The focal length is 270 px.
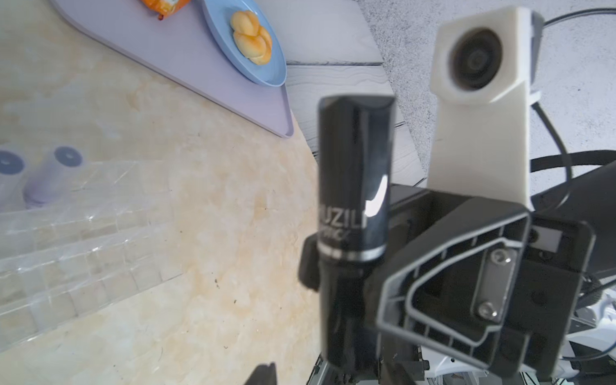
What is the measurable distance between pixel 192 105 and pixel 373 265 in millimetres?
395

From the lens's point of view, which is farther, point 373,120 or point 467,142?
point 467,142

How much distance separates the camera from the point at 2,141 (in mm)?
230

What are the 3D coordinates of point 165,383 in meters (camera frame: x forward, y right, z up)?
(0.254, -0.134, -0.170)

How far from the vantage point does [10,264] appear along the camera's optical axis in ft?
0.677

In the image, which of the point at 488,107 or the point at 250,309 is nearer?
the point at 488,107

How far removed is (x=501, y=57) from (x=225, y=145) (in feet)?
1.240

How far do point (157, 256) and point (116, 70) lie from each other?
200mm

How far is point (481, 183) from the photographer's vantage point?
12.7cm

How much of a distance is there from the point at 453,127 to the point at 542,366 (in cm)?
10.4

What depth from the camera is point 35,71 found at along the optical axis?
0.873ft

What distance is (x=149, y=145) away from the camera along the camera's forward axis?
32.8 cm

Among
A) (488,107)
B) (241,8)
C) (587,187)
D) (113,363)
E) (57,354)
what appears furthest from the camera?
(241,8)

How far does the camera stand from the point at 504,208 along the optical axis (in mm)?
98

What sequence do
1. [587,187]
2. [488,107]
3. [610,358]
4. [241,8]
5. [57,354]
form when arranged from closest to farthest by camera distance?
[488,107] < [587,187] < [57,354] < [610,358] < [241,8]

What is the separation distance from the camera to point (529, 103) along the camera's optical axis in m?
0.106

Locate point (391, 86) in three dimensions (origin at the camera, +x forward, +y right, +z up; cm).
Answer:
(62.5, 18.9, 22.0)

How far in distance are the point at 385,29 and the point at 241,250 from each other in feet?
1.701

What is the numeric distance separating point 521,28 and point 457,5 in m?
0.553

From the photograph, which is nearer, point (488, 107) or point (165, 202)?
point (488, 107)

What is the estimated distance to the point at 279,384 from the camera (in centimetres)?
35.8

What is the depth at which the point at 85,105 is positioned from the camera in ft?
0.946

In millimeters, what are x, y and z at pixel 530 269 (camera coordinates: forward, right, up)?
(112, 96, -31)
